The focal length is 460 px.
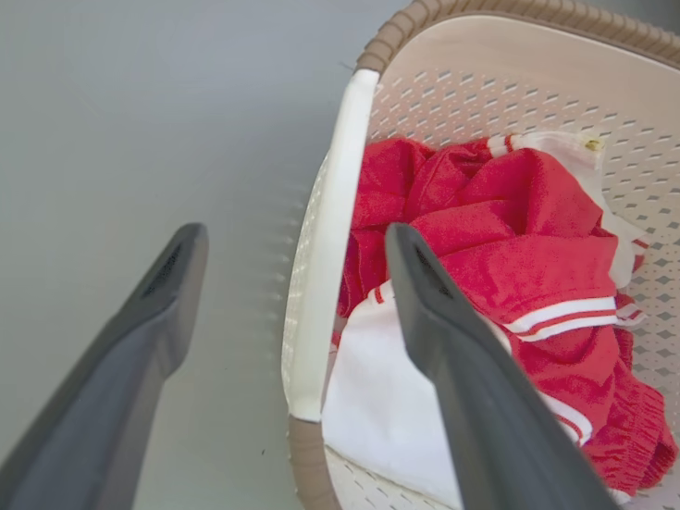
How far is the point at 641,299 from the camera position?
0.302m

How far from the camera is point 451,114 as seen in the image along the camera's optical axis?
0.773 ft

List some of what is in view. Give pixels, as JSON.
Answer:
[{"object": "handle", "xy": [329, 264]}]

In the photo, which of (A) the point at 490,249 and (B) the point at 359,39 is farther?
(B) the point at 359,39

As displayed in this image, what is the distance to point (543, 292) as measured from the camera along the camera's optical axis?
8.36 inches

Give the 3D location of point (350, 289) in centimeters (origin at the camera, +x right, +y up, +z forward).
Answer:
(0.5, -1.7, 23.5)

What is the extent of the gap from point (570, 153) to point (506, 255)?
0.087 m

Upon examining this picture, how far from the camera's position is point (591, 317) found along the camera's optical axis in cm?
21.8

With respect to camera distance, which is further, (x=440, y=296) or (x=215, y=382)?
(x=215, y=382)

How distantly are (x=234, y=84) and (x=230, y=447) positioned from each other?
20.8 cm

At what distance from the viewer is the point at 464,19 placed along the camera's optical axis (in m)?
0.166

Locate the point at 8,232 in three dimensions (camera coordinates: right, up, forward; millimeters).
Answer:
(-172, 11, 213)

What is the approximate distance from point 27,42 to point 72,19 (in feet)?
0.094

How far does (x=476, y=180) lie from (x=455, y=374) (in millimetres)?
188

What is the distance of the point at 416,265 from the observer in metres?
0.094

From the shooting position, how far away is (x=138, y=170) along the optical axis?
9.40 inches

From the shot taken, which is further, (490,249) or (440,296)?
(490,249)

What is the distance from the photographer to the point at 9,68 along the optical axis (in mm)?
218
